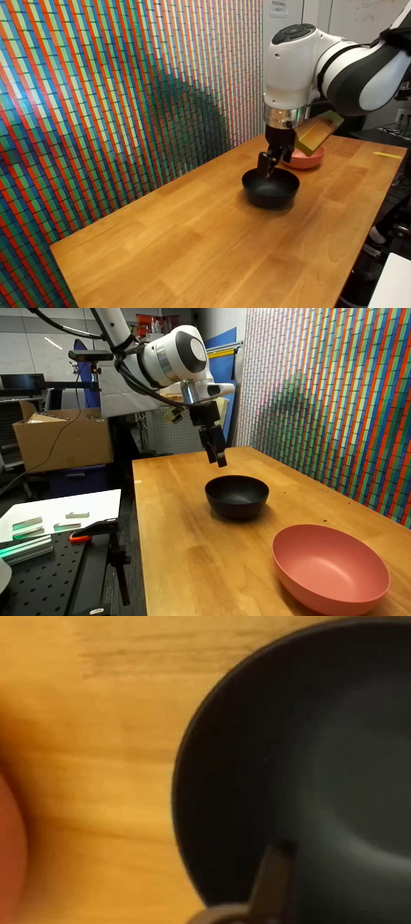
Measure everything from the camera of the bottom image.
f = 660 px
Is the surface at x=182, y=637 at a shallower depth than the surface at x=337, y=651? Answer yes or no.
No
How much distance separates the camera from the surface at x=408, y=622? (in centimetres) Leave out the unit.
19.3
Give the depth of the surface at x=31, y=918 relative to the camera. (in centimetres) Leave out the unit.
43.9
